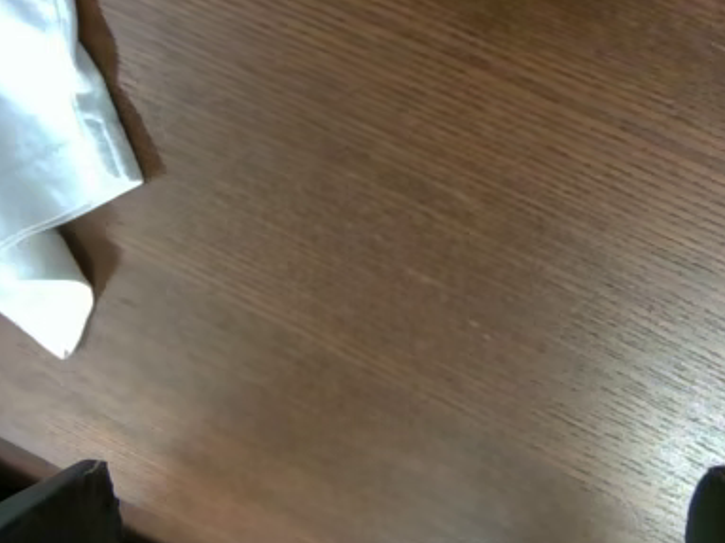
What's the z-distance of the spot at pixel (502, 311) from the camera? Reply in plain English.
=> The depth is 184 mm.
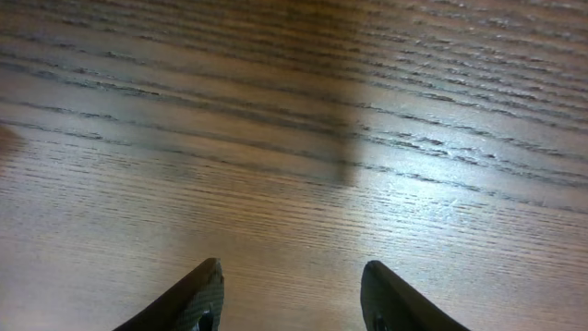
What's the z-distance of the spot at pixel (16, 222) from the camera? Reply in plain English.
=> The depth is 133 mm.
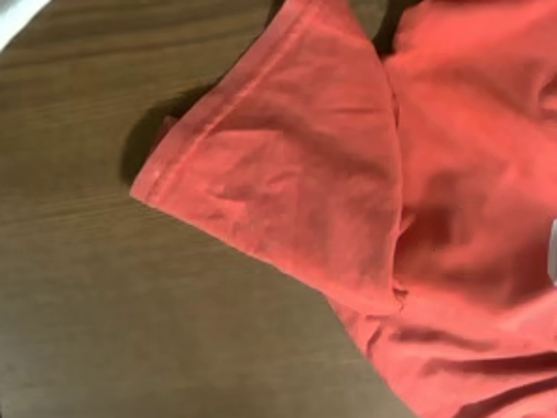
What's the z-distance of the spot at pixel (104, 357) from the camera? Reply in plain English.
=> The depth is 338 mm.
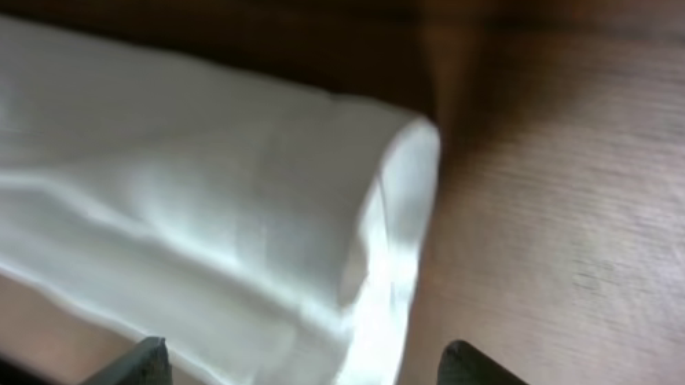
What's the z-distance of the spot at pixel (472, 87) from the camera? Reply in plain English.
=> The depth is 94 mm.
